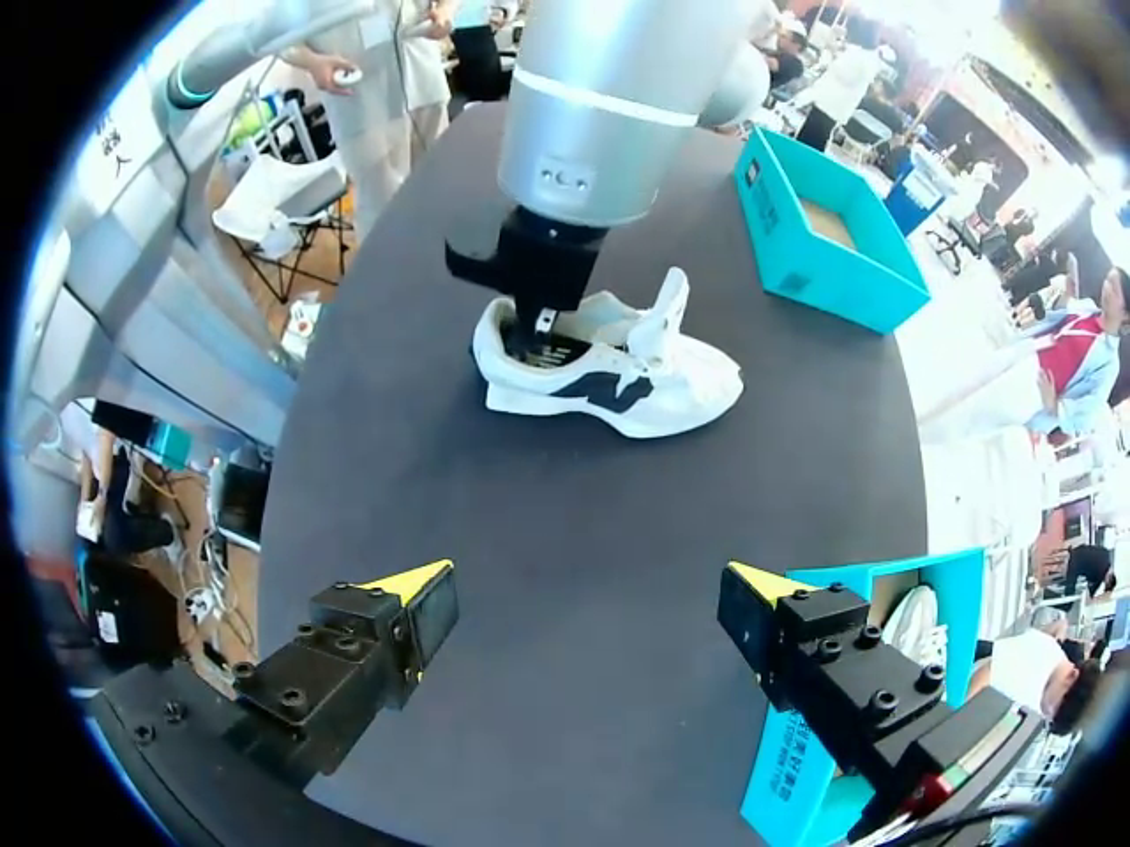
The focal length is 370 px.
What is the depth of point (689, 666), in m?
0.337
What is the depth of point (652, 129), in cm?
12.6
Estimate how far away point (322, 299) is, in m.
1.245
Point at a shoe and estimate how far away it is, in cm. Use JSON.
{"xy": [618, 362], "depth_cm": 32.2}
